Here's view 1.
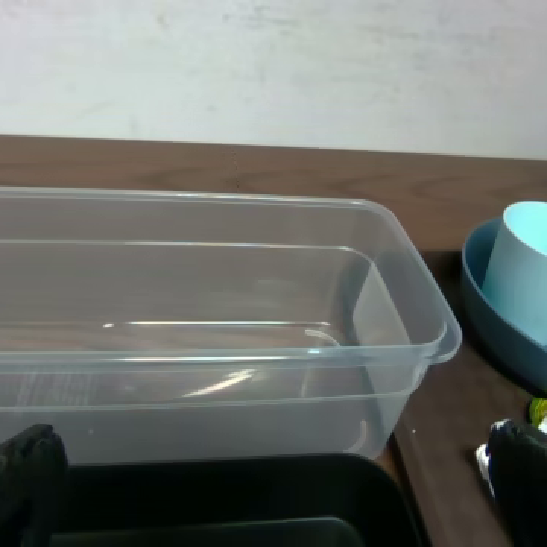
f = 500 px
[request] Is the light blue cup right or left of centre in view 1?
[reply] right
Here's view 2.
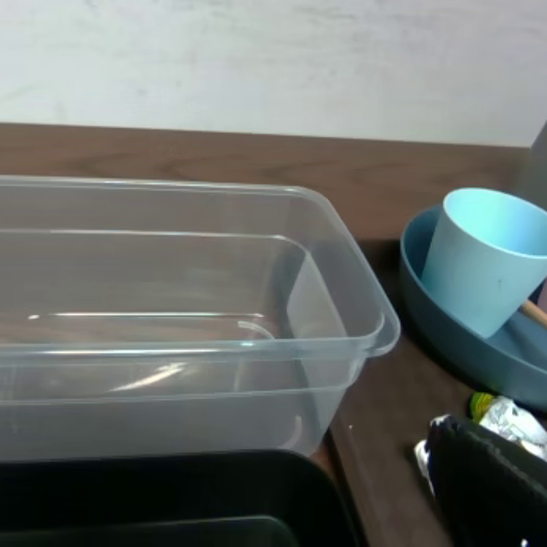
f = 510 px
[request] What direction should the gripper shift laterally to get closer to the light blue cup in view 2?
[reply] right
